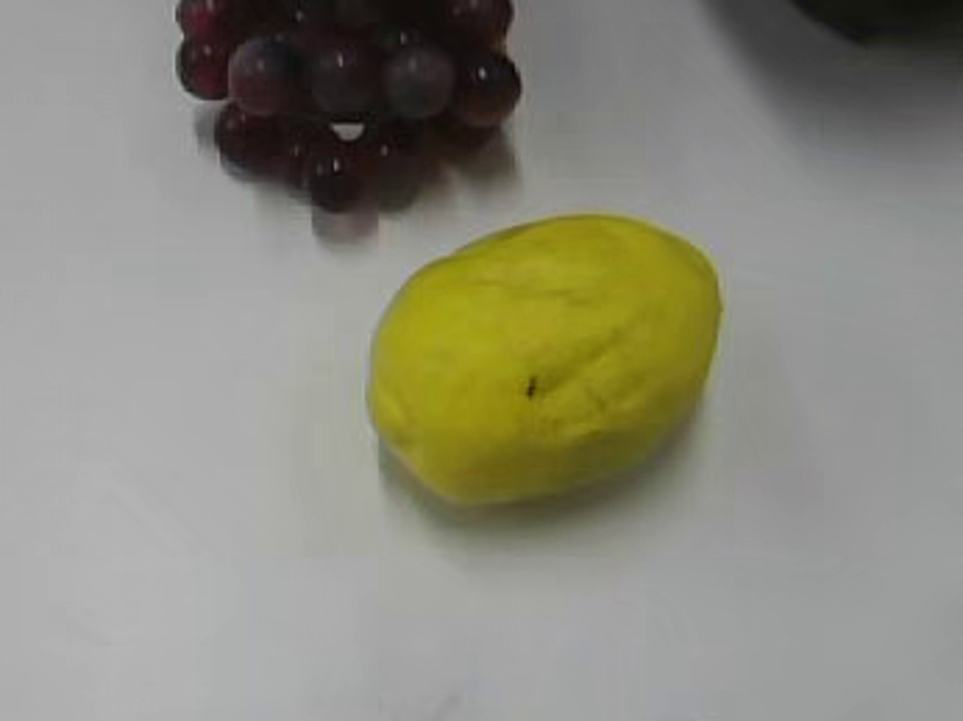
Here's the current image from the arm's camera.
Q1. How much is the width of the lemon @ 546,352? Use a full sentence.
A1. In reality, the lemon @ 546,352 is 7.2 cm wide.

